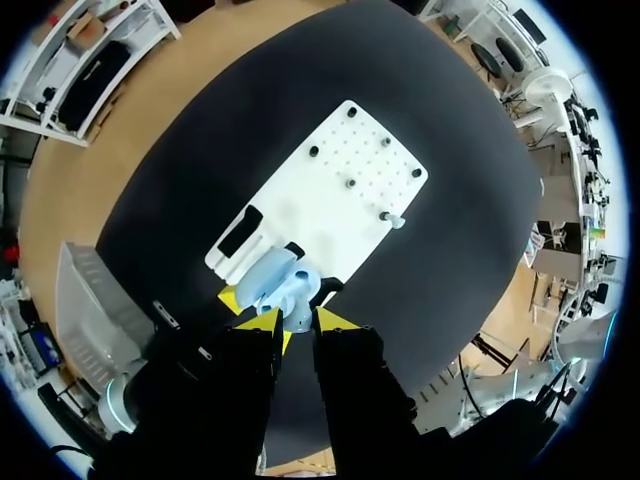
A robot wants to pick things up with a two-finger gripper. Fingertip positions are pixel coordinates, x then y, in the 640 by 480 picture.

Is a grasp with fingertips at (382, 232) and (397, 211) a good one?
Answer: Yes

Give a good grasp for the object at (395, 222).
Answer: [[380, 231], [395, 208]]

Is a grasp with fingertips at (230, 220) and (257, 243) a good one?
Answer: Yes

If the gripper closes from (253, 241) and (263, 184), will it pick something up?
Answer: No

